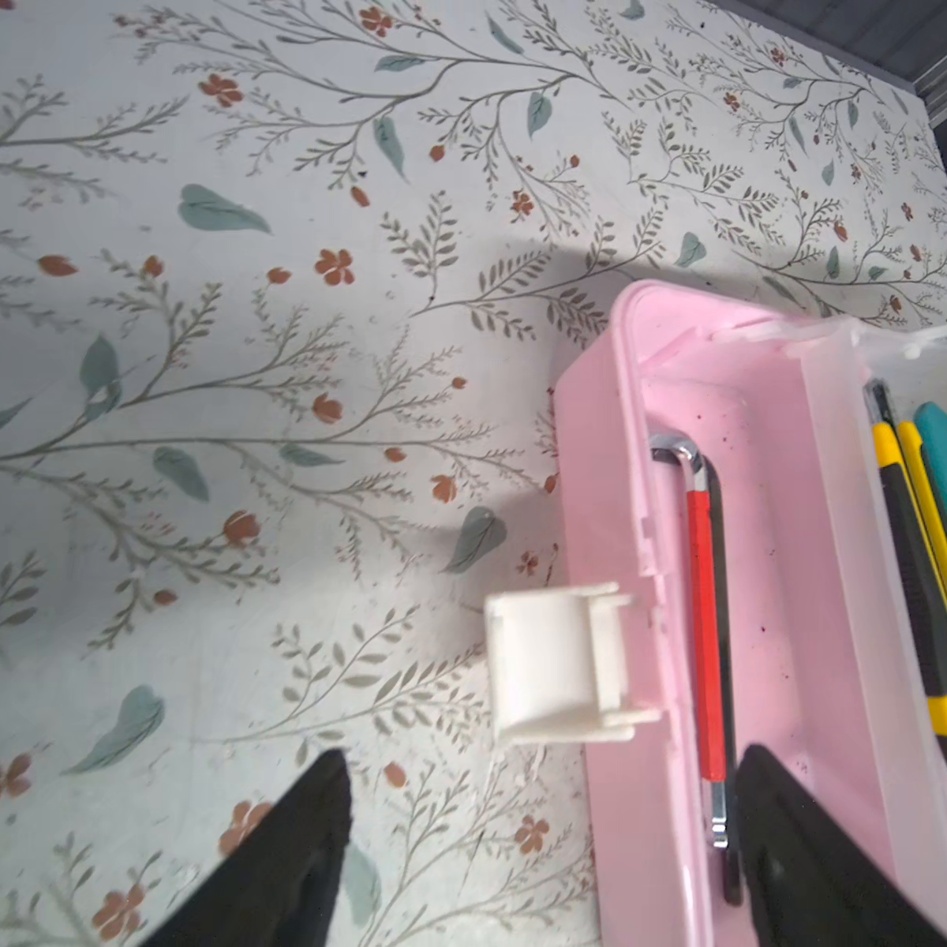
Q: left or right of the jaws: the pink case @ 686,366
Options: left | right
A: right
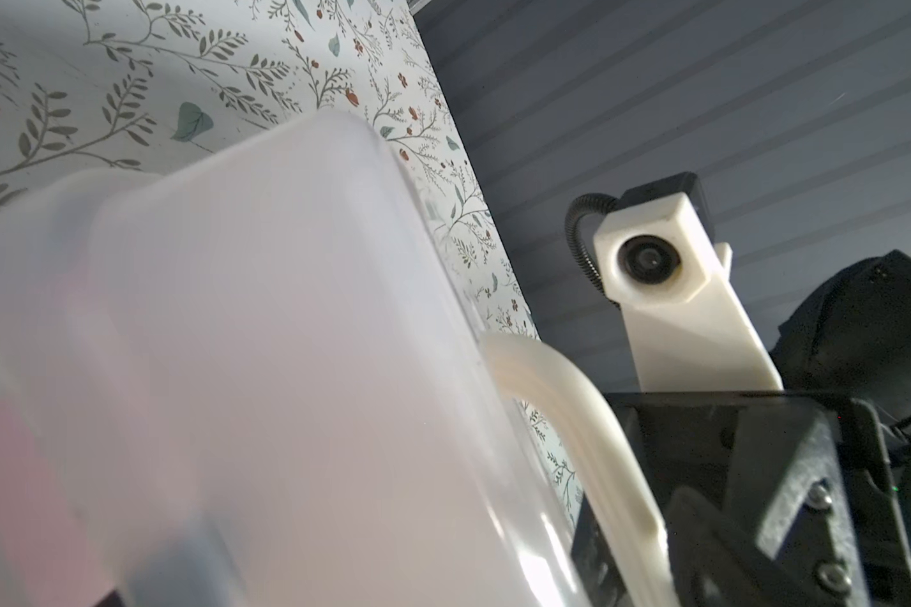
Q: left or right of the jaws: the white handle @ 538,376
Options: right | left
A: right
